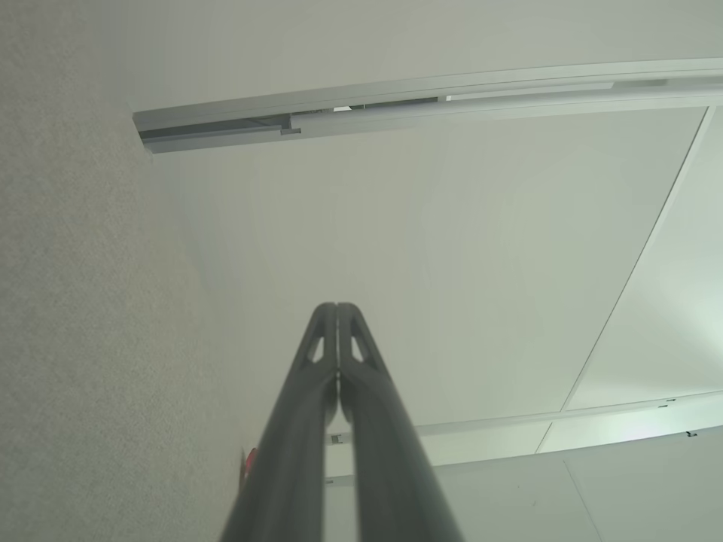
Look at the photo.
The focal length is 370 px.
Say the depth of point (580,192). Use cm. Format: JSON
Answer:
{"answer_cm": 76.9}
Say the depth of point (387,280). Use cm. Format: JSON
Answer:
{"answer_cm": 84.2}
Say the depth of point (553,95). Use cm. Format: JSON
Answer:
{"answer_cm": 64.9}
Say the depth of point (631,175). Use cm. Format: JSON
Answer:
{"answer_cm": 75.9}
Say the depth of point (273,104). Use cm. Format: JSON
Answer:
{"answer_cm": 59.7}
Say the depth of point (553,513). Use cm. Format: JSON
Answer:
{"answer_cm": 115.6}
